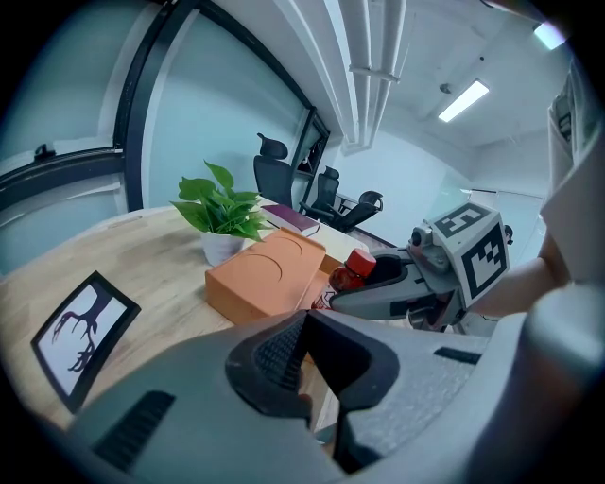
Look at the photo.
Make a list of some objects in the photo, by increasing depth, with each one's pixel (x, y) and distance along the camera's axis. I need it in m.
- orange cardboard box: [281, 273], 0.246 m
- green potted plant: [225, 217], 0.256 m
- dark red book: [280, 216], 0.551 m
- black office chair: [273, 177], 1.017 m
- black office chair: [328, 184], 2.366 m

